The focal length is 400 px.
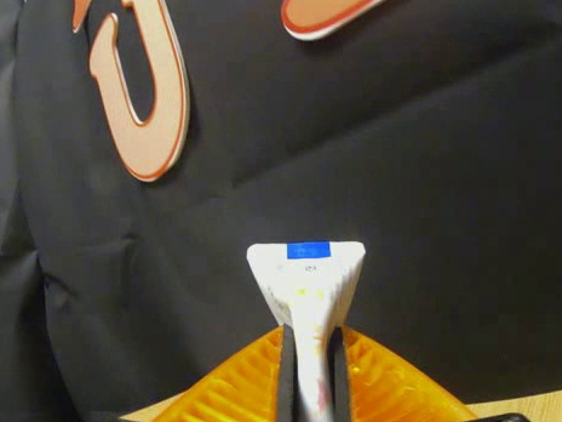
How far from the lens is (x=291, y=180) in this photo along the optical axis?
30.2cm

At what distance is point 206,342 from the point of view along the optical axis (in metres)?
0.475

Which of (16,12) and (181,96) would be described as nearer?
(181,96)

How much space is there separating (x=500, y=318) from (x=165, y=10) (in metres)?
0.446

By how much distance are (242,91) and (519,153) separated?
22.1 centimetres

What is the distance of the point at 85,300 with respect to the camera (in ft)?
2.084

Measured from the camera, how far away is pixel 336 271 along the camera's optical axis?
0.151 meters

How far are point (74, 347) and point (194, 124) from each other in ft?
1.978

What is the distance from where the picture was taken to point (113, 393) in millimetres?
635

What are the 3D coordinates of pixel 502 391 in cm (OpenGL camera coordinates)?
(15.8, -16.0, -22.8)

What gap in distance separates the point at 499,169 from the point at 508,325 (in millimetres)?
119

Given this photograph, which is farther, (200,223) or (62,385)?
(62,385)

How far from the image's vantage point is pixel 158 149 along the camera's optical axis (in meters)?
0.426

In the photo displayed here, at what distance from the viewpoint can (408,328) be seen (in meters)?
0.267

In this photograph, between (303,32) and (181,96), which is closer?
(303,32)

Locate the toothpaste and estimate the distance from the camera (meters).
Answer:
(307,296), 0.144 meters

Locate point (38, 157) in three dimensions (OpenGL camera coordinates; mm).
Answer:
(-499, 105, -681)

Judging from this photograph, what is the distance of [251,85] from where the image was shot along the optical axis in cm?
30.2
